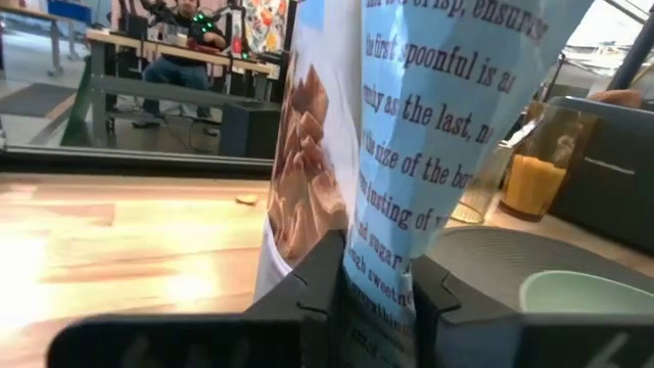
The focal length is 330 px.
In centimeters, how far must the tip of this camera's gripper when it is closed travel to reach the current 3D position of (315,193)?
2.4

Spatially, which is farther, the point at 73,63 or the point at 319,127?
the point at 73,63

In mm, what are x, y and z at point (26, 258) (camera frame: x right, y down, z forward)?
(-176, 41, 190)

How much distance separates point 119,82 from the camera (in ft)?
7.76

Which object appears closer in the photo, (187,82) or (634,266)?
(634,266)

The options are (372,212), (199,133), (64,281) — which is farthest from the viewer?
(199,133)

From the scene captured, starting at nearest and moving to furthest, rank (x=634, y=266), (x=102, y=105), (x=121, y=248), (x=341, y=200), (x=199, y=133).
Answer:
1. (x=341, y=200)
2. (x=121, y=248)
3. (x=634, y=266)
4. (x=102, y=105)
5. (x=199, y=133)

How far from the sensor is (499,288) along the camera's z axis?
0.911 feet

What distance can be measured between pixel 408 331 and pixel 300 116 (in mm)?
80

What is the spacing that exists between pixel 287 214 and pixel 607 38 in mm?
3721

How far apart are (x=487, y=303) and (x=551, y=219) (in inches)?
21.49

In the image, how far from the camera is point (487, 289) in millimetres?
272

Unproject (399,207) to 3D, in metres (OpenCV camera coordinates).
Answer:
(0.013, 0.004, 0.064)

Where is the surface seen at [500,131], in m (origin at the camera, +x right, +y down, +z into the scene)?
(0.031, -0.010, 0.061)

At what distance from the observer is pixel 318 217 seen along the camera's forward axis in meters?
0.12

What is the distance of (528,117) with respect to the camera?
0.46m

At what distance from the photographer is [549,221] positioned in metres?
0.49

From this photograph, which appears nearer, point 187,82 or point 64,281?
point 64,281

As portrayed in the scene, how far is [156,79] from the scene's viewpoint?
99.70 inches

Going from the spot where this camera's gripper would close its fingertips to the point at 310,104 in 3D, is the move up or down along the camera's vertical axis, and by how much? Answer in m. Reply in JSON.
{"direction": "up", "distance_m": 0.047}

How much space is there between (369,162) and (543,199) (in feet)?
1.60

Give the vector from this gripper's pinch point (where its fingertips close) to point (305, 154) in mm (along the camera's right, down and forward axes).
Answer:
(-19, -31, 9)

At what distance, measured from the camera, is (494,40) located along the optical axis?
5.3cm

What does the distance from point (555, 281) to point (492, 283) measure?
0.158 ft

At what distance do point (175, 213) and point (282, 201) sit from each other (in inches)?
6.83

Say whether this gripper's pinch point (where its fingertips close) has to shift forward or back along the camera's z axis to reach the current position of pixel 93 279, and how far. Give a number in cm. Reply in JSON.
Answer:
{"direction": "forward", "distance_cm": 7.5}

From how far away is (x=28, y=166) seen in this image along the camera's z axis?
285 mm
